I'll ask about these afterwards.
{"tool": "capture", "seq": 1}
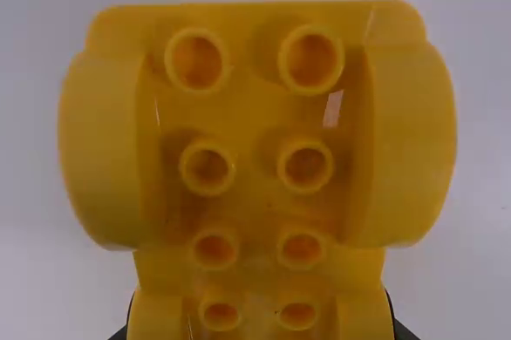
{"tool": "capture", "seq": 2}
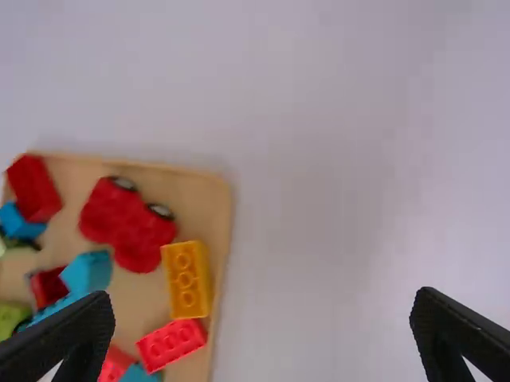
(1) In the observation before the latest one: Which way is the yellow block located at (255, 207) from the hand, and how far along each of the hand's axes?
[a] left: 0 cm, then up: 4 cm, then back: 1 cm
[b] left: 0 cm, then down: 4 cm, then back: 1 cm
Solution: a
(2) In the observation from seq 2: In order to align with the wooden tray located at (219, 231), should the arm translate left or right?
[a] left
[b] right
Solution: a
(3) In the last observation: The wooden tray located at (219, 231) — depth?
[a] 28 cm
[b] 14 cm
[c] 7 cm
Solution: a
